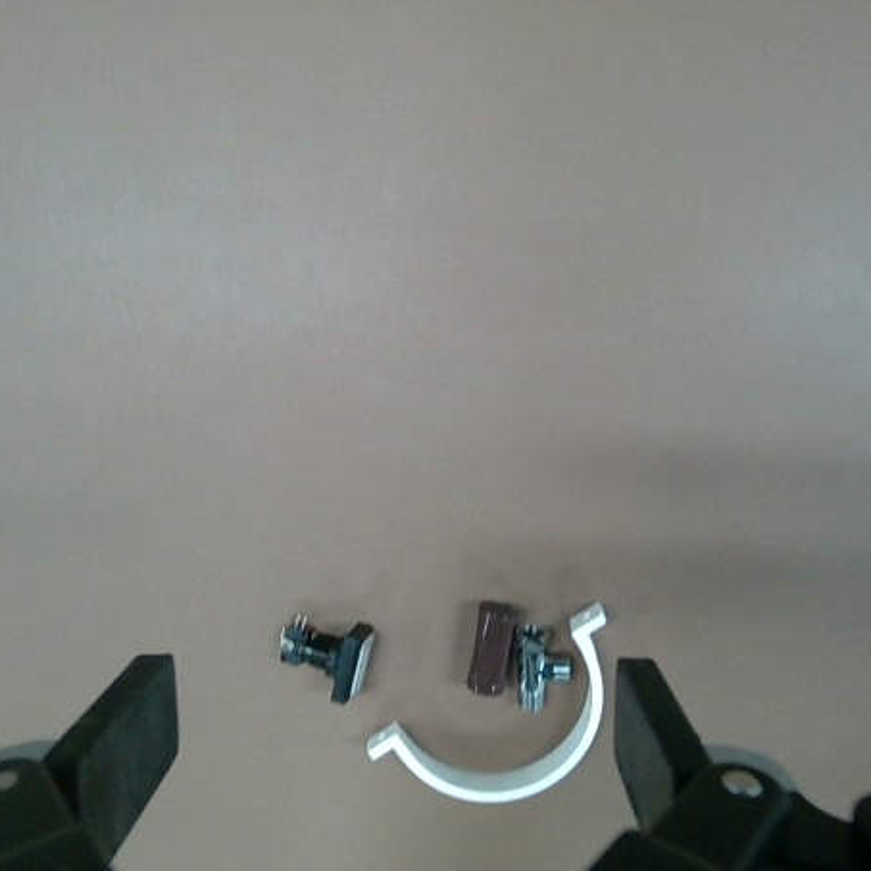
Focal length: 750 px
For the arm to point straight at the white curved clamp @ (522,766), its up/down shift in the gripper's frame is 23.2 cm down.
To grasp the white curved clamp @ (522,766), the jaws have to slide right.
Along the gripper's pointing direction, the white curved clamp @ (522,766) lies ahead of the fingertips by 37.2 cm.
